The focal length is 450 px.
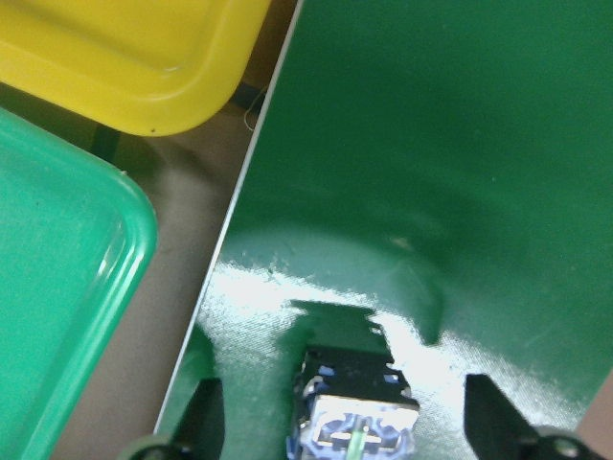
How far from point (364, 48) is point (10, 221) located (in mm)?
175

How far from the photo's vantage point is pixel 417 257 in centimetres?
14.8

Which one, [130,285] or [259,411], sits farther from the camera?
[130,285]

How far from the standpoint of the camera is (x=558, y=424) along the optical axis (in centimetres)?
16.8

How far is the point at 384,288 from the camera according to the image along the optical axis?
0.151m

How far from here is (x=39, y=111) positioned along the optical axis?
191mm

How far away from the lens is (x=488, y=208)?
145 mm

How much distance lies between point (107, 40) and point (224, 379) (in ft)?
0.468

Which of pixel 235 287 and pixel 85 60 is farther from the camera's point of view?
pixel 85 60

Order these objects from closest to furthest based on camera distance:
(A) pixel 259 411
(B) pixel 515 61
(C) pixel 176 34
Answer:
(B) pixel 515 61 → (A) pixel 259 411 → (C) pixel 176 34

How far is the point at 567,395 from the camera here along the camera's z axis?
6.50 inches

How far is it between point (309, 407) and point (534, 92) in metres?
0.117

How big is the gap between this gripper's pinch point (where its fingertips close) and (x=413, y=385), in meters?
0.026

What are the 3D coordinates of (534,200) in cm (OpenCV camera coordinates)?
(7.4, -1.0, 14.5)

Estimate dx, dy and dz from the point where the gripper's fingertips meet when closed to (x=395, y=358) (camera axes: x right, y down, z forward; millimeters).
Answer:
(19, -12, -2)

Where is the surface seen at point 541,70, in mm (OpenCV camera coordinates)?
(70, -48, 134)

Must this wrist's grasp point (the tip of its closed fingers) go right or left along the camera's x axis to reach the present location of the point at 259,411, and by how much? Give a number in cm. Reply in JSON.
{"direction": "left", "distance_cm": 3.0}

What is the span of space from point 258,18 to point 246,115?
0.154 ft

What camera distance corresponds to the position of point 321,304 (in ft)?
0.495

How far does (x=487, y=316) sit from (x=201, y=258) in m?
0.130

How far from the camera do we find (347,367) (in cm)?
14.5

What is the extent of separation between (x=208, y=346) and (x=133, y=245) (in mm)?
59

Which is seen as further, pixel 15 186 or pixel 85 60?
pixel 15 186

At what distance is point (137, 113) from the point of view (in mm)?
165

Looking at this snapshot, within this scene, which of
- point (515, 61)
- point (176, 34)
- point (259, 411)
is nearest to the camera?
point (515, 61)

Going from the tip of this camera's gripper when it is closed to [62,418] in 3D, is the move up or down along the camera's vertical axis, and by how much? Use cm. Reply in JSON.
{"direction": "down", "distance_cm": 3.0}

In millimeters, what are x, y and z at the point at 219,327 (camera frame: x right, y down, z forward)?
(-30, 33, 151)
